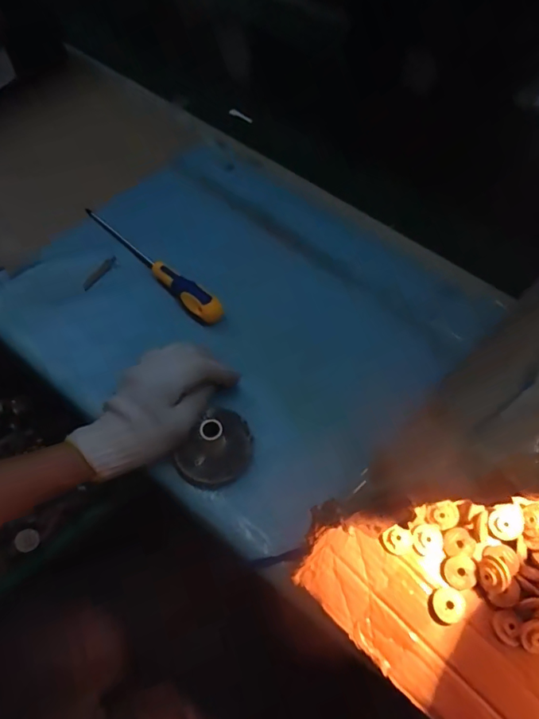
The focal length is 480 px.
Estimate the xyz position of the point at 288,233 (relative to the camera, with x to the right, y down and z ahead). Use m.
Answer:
(0.028, -0.180, 0.688)

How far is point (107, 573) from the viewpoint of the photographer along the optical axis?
0.59 metres

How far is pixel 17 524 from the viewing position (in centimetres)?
60.2

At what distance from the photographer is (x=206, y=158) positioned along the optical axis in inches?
26.85

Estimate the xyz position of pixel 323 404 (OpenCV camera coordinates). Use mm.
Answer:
(80, 66, 704)

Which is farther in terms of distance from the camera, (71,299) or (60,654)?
(71,299)

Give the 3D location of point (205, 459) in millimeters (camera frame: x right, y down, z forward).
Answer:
(-62, 97, 470)

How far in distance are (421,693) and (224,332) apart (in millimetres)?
437

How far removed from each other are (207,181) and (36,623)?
0.59 metres

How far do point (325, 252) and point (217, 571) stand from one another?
0.44 meters

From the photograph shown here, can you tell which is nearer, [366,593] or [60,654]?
[366,593]

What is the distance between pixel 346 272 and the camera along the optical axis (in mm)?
671

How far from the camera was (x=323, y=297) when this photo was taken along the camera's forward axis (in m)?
0.67

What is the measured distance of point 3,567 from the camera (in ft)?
1.91

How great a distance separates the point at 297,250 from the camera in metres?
0.68

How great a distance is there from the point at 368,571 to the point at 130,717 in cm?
27.9

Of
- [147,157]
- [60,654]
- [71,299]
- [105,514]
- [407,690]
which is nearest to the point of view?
[407,690]

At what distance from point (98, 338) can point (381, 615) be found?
1.349 feet

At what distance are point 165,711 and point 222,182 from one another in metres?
0.64

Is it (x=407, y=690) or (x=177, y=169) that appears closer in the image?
(x=407, y=690)

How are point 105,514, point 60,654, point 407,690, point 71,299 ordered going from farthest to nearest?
point 105,514 > point 71,299 > point 60,654 > point 407,690

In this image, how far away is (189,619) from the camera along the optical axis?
54.9 centimetres

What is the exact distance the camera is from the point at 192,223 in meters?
0.67
